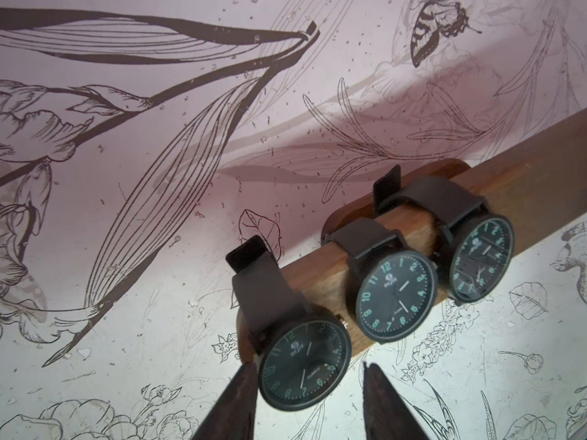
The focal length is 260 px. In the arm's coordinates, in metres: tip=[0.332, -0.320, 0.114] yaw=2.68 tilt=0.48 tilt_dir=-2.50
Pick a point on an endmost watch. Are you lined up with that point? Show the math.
Endmost watch: at (305, 363)
Spot straight below the gripper: (309, 368)
Offset right in the picture ~ -0.002 m
Offset up in the picture ~ 0.002 m
Picture right, in the arm's axes = (cos(yaw), sin(yaw)) = (cos(2.68), sin(2.68)) = (-0.895, 0.445)
Picture up, in the arm's axes = (-sin(yaw), cos(yaw)) = (-0.445, -0.895)
Move = offset right * picture right + offset up * picture up = -0.002 * (-0.895, 0.445) + 0.002 * (-0.445, -0.895) = (0.001, -0.003) m
Target = tip + move = (0.332, -0.320) + (0.001, -0.003) = (0.333, -0.323) m
Distance to move = sqrt(0.001**2 + (-0.003)**2) = 0.003 m
Lined up (within 0.02 m)? 0.003 < 0.02, so yes
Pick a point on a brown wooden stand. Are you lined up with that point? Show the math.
Brown wooden stand: at (558, 162)
Spot straight below the gripper: (309, 368)
Offset right in the picture ~ 0.128 m
Offset up in the picture ~ 0.080 m
Picture right, in the arm's axes = (cos(yaw), sin(yaw)) = (cos(2.68), sin(2.68)) = (-0.895, 0.445)
Picture up, in the arm's axes = (-sin(yaw), cos(yaw)) = (-0.445, -0.895)
Move = offset right * picture right + offset up * picture up = 0.128 * (-0.895, 0.445) + 0.080 * (-0.445, -0.895) = (-0.150, -0.015) m
Target = tip + move = (0.332, -0.320) + (-0.150, -0.015) = (0.182, -0.335) m
Distance to move = sqrt((-0.150)**2 + (-0.015)**2) = 0.151 m
Lined up (within 0.02 m)? 0.151 >= 0.02, so no
